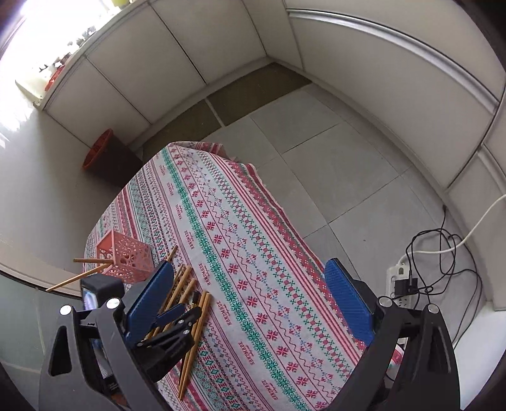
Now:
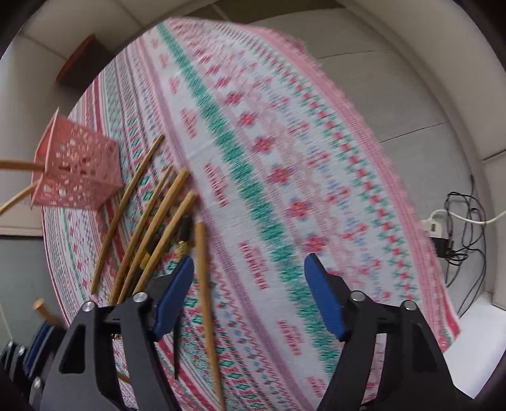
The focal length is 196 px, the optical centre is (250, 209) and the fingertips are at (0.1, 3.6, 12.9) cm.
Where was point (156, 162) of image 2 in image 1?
[174, 261]
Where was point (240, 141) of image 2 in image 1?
[214, 252]
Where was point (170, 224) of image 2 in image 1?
[183, 294]
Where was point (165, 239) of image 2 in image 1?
[181, 302]
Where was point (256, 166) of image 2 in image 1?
[223, 266]
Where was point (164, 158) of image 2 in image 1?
[178, 259]
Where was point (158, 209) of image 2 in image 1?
[177, 286]
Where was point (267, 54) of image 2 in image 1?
[228, 190]
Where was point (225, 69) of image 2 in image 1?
[205, 204]
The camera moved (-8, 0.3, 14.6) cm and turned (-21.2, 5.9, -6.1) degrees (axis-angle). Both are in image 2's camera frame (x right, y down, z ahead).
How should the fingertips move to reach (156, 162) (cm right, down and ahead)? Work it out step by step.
Same point in image 1: (174, 261)
Lens distortion: too large to triangulate
Depth by eye ≈ 17.3 cm
Right of the camera ≈ -9.2 cm
Down from the camera ≈ -4.6 cm
Offset = (right, down, depth) − fingertips = (-9.2, -4.6, 17.3) − (0.1, 3.6, 12.9) = (-9.3, -8.2, 4.4) cm
Between the fingers? no
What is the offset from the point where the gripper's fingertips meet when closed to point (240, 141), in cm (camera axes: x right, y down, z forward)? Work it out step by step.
Same point in image 1: (214, 252)
Lens distortion: small
Corrected for the turn = (214, 252) rotated by (21.2, -5.9, 6.1) degrees = (192, 174)
Parallax in x = 192 − 240 = -48 px
Pixels from centre = 192 − 250 = -58 px
Depth = (focal length × move right − pixels from centre × move ahead) ÷ parallax = (196 × (-8) − (-58) × 14.6) ÷ (-48) = (-1568 − (-846.8)) ÷ (-48) = -721.2 ÷ (-48) = 15.0 cm
Right of the camera ≈ -0.8 cm
Down from the camera ≈ -5.5 cm
Offset = (right, down, depth) − fingertips = (-0.8, -5.5, 15.0) − (0.1, 3.6, 12.9) = (-0.9, -9.1, 2.1) cm
Between the fingers? no
